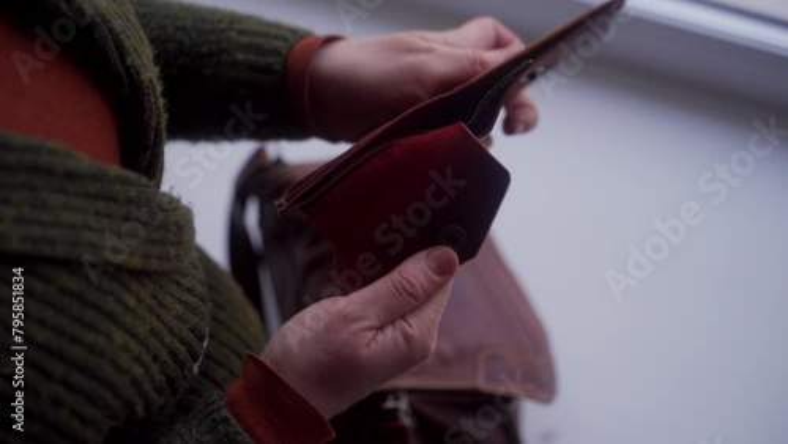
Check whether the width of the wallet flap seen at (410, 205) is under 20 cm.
yes

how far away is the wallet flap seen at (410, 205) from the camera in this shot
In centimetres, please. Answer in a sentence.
I'd estimate 66.1 cm.

